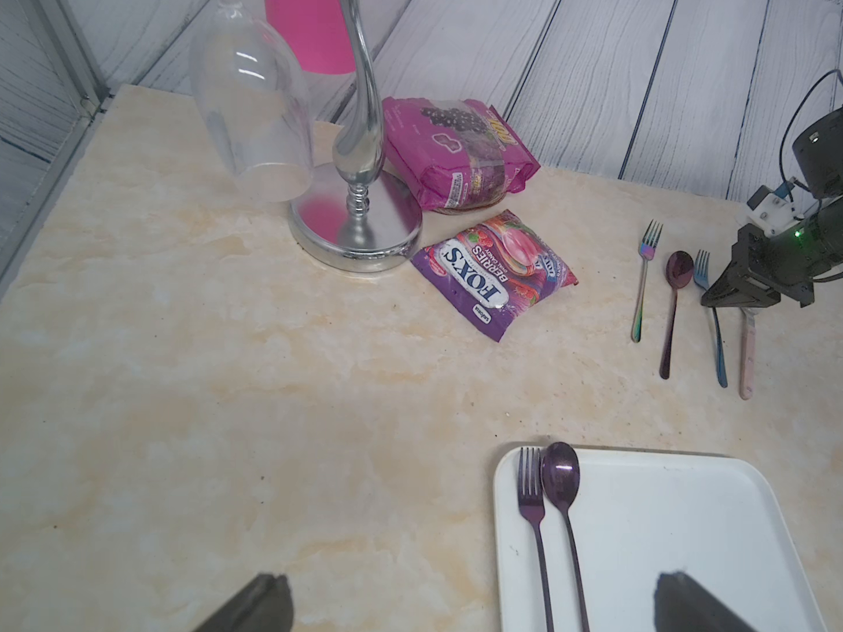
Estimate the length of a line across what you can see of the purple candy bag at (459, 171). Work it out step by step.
Real span ≈ 13.4 cm
Opposite edges: (459, 212), (461, 100)
Apparent span = √((461 - 459)² + (212 - 100)²) = 112 px
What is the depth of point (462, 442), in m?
0.346
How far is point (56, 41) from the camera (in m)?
0.415
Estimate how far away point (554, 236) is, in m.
0.511
